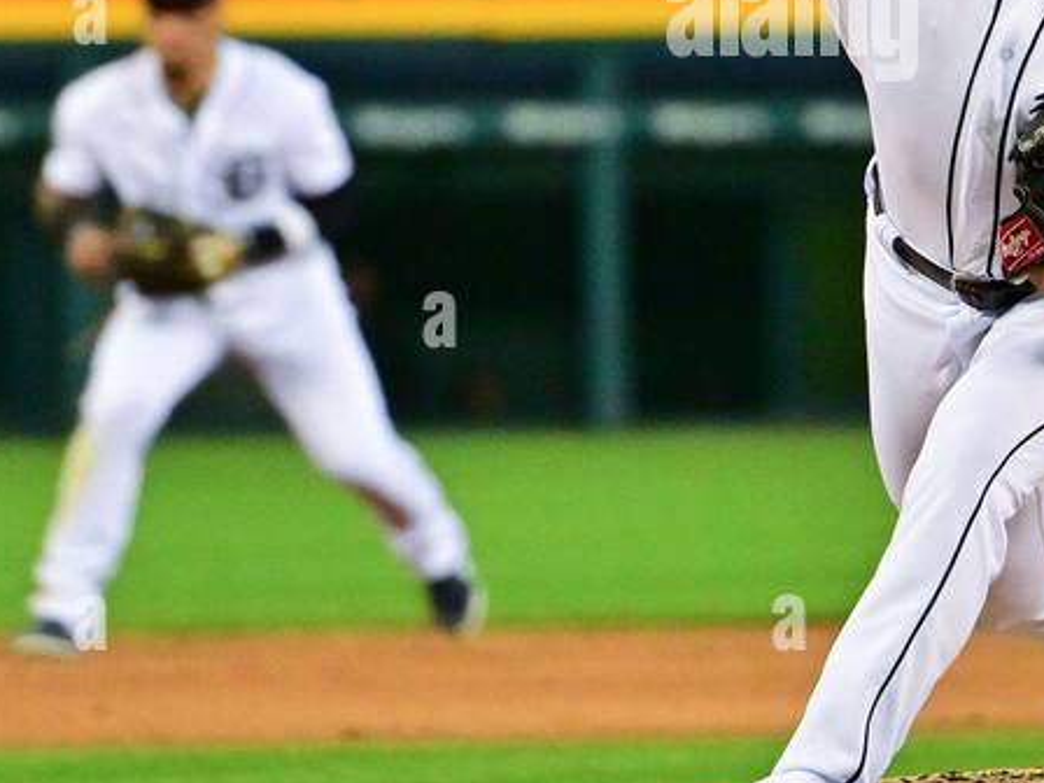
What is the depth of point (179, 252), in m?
12.125
